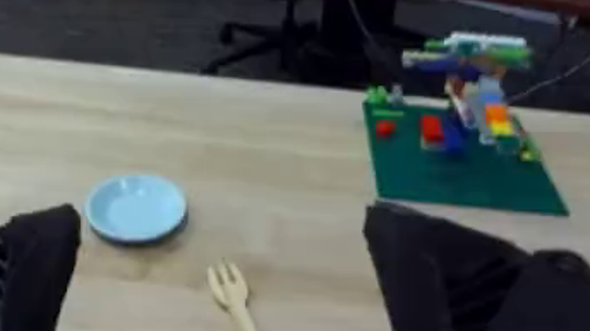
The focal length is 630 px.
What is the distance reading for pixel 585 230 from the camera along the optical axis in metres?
0.55

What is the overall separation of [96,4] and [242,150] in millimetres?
2681

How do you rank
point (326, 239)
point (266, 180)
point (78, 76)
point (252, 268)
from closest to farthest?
point (252, 268) → point (326, 239) → point (266, 180) → point (78, 76)

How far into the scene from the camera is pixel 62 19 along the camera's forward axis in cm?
282.0

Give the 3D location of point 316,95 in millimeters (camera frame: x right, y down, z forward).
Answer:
(21, -76, 684)

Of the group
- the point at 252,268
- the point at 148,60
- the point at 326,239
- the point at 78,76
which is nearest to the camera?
the point at 252,268

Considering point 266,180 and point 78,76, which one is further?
point 78,76

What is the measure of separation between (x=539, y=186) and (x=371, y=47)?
3.570ft

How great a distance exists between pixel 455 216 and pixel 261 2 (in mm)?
2796

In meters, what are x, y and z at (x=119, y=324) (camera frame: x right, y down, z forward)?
(-0.117, 0.106, 0.404)

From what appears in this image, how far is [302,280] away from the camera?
46.0 centimetres

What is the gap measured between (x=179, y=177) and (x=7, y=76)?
0.833 feet

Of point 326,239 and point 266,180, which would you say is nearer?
point 326,239

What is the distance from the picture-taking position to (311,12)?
2930mm

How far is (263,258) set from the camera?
0.47 meters

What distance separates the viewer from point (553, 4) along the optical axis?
1.33 metres

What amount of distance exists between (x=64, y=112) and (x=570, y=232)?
1.532ft

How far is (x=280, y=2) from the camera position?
3209 millimetres

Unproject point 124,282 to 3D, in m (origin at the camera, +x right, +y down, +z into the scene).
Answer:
(-0.121, 0.083, 0.434)

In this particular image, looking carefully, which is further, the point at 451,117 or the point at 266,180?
the point at 451,117

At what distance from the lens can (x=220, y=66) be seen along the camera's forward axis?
8.128 feet

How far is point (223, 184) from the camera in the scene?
1.769 feet

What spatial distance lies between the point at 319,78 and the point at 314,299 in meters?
1.19
